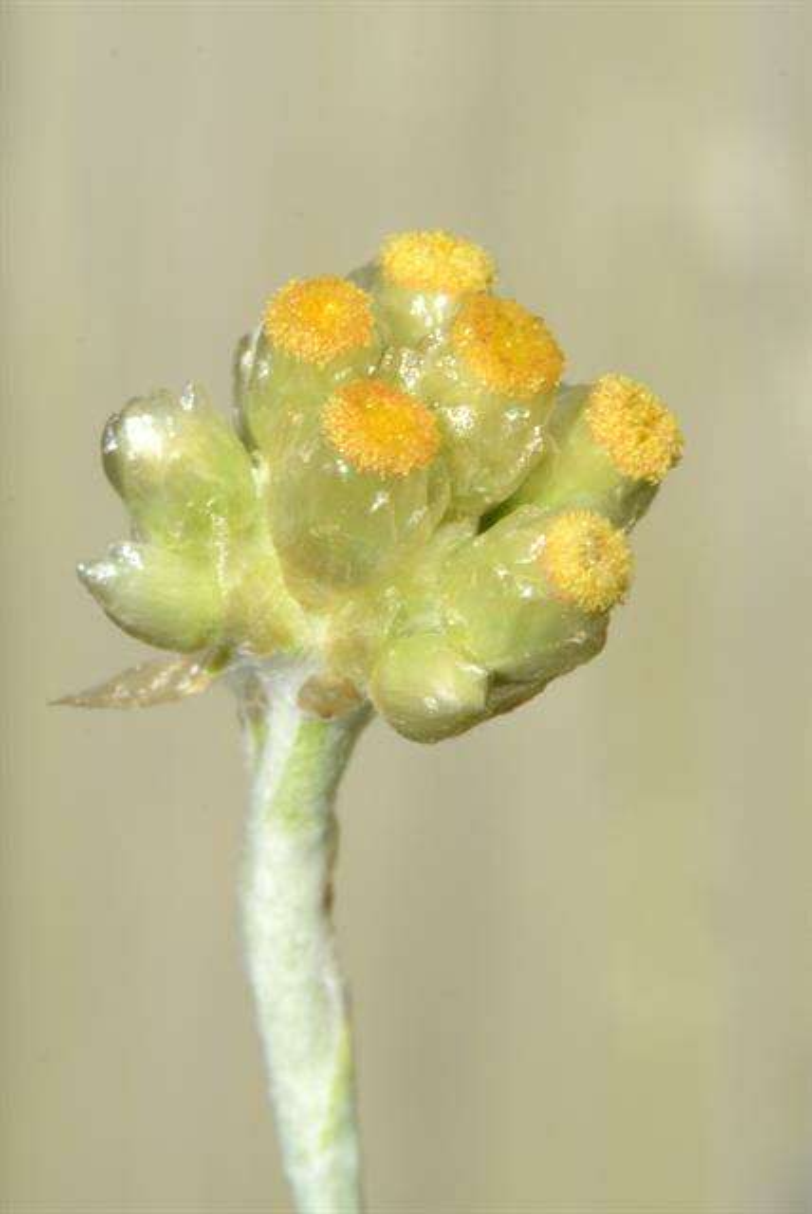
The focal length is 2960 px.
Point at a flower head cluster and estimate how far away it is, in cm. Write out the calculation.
Pixel: (387, 499)
Endpoints: (80, 568), (678, 442)
Apparent size = √((678 − 80)² + (568 − 442)²) = 611 px
Physical size ≈ 1.1 cm
Depth = focal length × physical size ÷ apparent size = 2960 × 1.1 ÷ 611 = 5.3 cm
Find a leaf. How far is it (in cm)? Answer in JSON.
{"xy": [152, 683], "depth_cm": 5.4}
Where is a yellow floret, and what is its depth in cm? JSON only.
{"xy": [380, 429], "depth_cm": 5.2}
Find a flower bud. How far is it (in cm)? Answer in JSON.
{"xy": [492, 397], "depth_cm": 5.3}
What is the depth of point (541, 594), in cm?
5.1
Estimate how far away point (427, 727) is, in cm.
5.2
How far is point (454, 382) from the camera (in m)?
0.053
